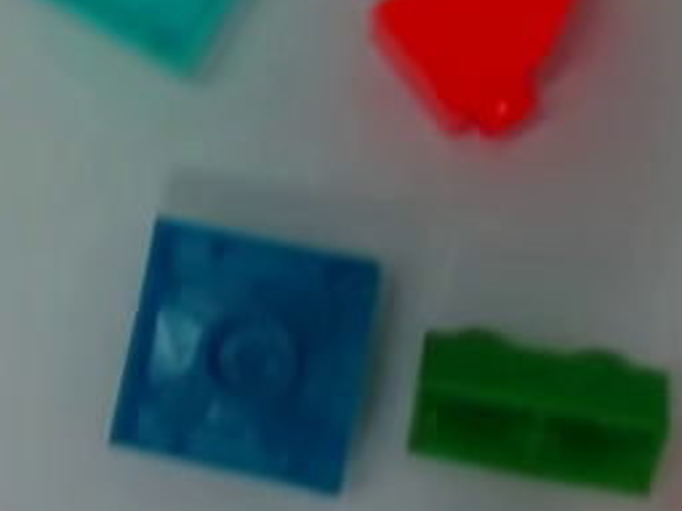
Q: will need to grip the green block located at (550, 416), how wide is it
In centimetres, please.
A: 1.6
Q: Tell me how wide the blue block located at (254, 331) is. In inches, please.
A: 1.2
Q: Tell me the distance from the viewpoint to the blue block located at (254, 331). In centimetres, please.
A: 21.8
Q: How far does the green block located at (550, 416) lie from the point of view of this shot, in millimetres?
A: 211
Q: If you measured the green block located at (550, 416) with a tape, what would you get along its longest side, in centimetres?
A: 3.1
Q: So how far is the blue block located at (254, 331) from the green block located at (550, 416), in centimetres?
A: 4.0
